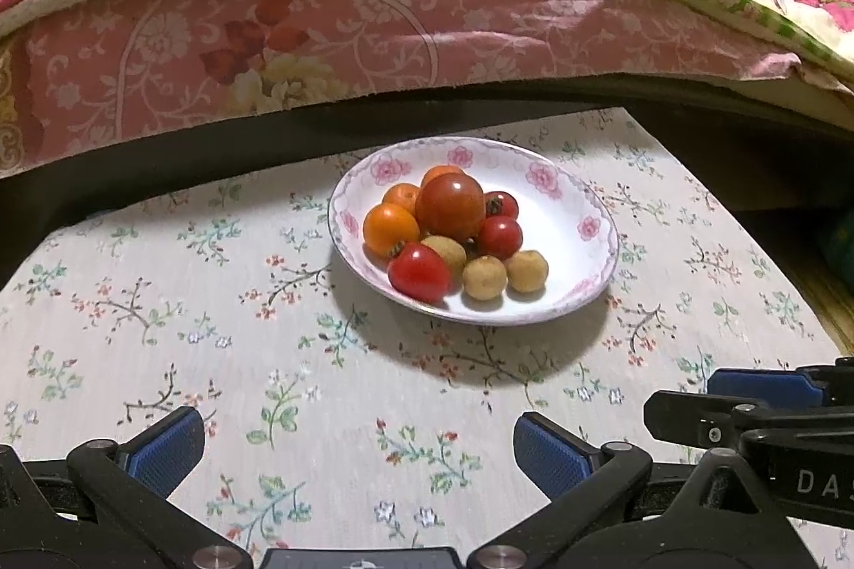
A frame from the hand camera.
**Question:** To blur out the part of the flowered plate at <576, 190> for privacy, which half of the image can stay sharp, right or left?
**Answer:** left

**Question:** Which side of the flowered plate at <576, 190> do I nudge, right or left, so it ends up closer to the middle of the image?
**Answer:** right

